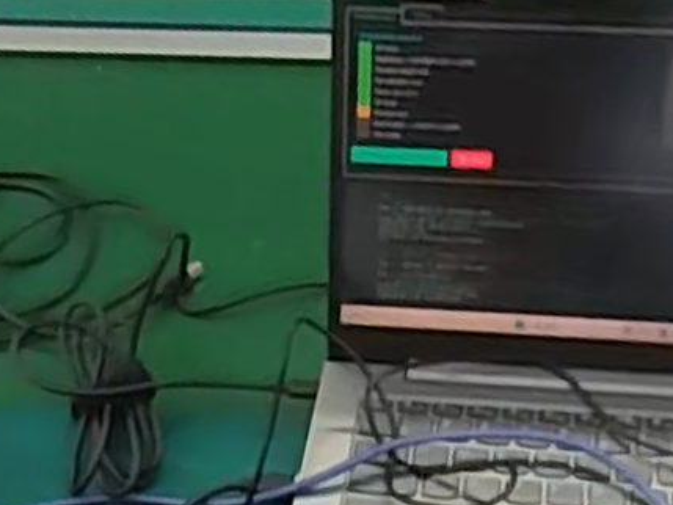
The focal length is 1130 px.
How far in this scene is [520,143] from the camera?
1.04m

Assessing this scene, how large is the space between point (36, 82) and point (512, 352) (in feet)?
2.57

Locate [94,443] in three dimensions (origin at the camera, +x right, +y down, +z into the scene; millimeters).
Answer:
(-117, 93, 547)

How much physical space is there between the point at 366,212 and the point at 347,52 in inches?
3.05

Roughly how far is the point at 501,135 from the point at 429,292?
1.602ft

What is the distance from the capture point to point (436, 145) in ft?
1.84

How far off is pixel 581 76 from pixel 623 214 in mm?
470

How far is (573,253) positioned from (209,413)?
0.20 metres

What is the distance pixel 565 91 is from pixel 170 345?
0.51 meters

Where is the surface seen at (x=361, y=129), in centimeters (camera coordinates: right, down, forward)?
(1.3, -5.9, 56.1)

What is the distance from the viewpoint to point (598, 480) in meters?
0.52

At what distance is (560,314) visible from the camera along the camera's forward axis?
1.886ft

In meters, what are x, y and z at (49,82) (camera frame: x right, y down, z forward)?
(-0.298, -0.174, 1.220)

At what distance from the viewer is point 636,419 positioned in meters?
0.55

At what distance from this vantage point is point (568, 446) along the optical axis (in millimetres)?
533

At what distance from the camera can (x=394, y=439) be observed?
0.53 metres

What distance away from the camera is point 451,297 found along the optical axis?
57.7 centimetres

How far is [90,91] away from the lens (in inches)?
48.16
